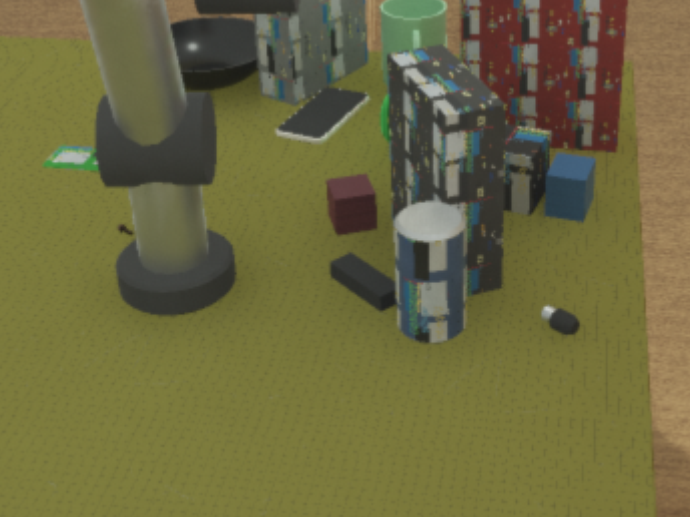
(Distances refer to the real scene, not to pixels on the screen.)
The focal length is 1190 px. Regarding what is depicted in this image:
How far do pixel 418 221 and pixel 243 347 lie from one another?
20.8 centimetres

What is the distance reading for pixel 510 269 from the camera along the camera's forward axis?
1.223 m

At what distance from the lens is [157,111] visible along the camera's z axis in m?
1.067

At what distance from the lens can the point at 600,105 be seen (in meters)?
1.388

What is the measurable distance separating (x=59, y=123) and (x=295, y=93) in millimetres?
307

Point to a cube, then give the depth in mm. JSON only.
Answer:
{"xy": [352, 203], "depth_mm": 1276}

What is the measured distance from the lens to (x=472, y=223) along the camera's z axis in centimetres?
114.0

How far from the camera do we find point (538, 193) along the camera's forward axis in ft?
4.324

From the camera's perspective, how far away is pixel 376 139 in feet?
4.842

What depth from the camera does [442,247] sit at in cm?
106.4

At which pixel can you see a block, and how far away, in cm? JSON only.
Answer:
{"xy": [570, 187], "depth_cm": 127.4}

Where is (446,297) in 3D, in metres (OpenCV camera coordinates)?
(0.093, 0.036, 1.095)

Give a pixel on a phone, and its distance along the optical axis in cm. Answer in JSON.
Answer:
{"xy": [323, 115], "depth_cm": 152.0}

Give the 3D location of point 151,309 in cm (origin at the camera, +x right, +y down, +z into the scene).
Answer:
(-18.8, 4.9, 118.3)

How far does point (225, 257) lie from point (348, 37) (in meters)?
0.517

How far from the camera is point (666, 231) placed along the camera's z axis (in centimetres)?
285.8
